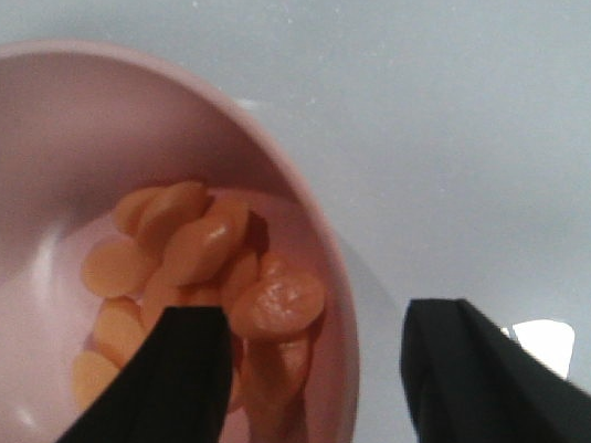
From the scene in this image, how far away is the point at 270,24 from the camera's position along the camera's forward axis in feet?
0.550

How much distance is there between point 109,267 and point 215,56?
75mm

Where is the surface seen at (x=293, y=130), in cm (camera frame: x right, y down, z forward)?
(-0.1, -2.9, 17.0)

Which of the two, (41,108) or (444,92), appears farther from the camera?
(444,92)

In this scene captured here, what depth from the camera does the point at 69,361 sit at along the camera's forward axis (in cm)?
17.9

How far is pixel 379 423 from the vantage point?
0.569 ft

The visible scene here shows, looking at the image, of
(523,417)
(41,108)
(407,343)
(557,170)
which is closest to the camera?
(523,417)

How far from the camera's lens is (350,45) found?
6.49 inches

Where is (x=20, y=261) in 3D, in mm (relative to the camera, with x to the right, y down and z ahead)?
(-85, 12, 171)

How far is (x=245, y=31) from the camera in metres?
0.169

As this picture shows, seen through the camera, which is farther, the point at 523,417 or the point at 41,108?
the point at 41,108

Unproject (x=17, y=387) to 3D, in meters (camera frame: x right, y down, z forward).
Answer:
(-0.084, 0.050, 0.170)

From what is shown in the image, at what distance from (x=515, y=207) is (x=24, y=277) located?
0.152 m

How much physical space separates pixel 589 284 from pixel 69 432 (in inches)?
5.59

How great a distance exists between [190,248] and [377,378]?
0.071m

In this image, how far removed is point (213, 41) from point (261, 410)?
0.111 m

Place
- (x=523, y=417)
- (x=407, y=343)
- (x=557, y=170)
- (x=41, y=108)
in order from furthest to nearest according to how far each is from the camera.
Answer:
(x=557, y=170)
(x=41, y=108)
(x=407, y=343)
(x=523, y=417)

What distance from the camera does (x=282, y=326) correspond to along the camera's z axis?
142mm

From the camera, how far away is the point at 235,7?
0.553 feet

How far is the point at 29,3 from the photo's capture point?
181 mm

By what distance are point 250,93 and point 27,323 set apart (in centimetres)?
10.0

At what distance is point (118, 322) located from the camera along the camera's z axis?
0.176 m

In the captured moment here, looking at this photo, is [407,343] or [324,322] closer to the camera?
[407,343]
